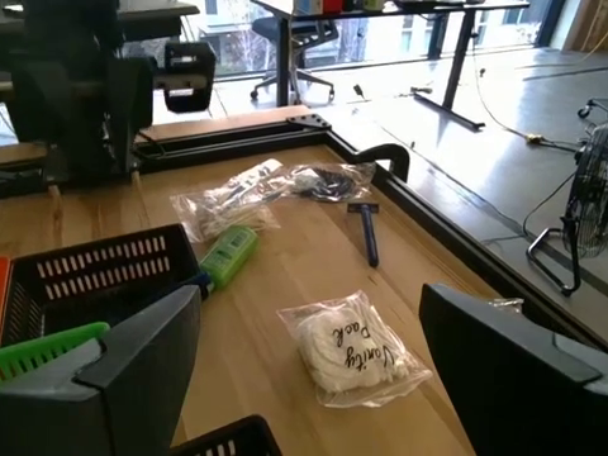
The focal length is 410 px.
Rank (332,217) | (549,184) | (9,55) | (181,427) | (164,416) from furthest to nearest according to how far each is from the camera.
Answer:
1. (549,184)
2. (332,217)
3. (181,427)
4. (9,55)
5. (164,416)

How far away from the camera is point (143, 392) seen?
69 millimetres

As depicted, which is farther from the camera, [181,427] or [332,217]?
[332,217]

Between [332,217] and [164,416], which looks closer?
[164,416]

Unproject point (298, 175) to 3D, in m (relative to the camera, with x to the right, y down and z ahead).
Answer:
(-0.009, -0.071, 0.556)

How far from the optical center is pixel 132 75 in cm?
26.3

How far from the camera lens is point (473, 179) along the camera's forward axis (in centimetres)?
240.9

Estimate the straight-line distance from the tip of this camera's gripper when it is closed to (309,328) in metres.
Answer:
0.237

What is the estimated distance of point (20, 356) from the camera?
271 millimetres

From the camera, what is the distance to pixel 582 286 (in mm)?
1693

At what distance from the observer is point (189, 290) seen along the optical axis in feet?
0.320

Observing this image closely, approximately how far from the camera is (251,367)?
33.3 centimetres

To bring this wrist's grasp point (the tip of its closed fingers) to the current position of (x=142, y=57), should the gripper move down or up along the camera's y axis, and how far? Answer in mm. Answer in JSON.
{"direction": "up", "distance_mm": 133}

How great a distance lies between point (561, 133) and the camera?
2.962 m

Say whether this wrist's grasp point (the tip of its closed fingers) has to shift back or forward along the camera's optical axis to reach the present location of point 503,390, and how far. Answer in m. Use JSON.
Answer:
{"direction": "back", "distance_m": 0.033}

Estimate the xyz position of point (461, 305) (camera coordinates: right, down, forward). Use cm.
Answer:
(3.4, 1.7, 9.1)

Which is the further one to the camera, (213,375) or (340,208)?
(340,208)

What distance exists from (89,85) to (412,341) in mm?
324

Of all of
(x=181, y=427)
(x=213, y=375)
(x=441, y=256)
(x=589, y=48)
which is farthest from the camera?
(x=589, y=48)

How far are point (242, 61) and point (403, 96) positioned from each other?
139.3 centimetres

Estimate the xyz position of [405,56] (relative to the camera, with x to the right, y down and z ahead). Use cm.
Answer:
(97.3, -165.0, 399.3)

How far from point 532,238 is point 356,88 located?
2.129m

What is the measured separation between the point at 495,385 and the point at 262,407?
10.19 inches

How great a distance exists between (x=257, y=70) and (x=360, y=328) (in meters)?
3.493

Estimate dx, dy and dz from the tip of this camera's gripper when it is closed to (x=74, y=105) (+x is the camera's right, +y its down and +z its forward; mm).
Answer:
(-156, -99, 150)

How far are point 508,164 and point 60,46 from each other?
8.972 ft

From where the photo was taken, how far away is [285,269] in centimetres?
43.1
